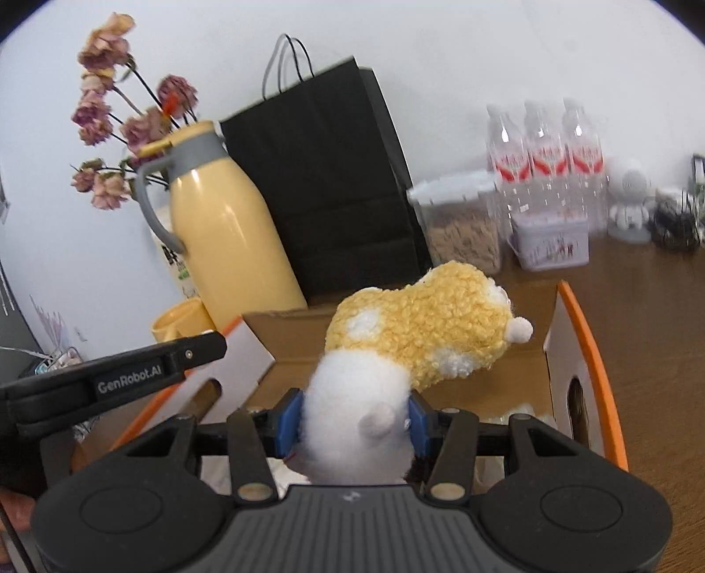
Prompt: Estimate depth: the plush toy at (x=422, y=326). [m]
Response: Around 0.136 m

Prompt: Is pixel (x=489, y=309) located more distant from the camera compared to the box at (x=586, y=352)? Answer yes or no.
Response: No

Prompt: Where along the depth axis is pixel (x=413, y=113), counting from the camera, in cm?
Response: Around 43.8 cm

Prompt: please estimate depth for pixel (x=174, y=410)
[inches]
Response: Around 10.2 in

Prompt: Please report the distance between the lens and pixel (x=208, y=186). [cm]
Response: Around 35.3 cm

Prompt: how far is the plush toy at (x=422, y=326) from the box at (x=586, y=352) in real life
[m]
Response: Around 0.109 m

